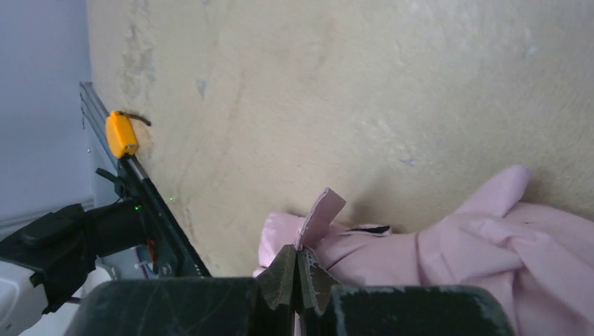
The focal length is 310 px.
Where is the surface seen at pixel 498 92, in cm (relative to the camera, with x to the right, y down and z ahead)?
(7.0, -2.9, 10.8)

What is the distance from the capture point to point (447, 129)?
4.85 inches

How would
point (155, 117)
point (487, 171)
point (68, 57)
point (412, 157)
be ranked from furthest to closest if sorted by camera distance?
point (68, 57)
point (155, 117)
point (412, 157)
point (487, 171)

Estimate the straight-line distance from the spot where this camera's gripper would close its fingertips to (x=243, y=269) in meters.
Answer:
0.145

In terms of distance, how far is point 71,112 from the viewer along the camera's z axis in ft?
1.800

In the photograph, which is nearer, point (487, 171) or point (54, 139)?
point (487, 171)

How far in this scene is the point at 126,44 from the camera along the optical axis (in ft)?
1.182

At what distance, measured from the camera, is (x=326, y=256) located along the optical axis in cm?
14.2

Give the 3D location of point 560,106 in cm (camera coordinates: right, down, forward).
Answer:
(8.3, -2.1, 9.7)

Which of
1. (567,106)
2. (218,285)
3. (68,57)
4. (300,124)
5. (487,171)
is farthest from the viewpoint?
(68,57)

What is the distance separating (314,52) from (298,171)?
7.1 centimetres

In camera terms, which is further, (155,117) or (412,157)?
(155,117)

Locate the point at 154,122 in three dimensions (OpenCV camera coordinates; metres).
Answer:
(-0.170, -0.057, 0.348)

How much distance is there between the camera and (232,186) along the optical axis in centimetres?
25.4

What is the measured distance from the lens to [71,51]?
48.9cm

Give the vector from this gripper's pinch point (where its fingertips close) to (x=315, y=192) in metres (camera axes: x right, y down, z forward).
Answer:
(0.010, -0.023, 0.039)

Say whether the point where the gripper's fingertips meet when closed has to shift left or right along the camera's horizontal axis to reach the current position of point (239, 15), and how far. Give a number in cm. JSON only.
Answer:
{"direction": "left", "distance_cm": 4.0}

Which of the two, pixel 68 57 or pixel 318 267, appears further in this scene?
pixel 68 57

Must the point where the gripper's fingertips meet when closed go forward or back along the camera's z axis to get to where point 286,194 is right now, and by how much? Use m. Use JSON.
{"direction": "forward", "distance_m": 0.059}

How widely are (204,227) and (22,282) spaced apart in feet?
0.550

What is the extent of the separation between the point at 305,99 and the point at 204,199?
6.68 inches

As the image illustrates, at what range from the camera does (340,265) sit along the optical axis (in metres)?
0.134

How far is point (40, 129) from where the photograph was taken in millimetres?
532

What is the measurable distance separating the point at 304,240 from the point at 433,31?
0.104m

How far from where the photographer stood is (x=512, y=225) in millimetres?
102

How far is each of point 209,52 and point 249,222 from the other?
138 mm

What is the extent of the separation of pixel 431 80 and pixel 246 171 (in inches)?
5.90
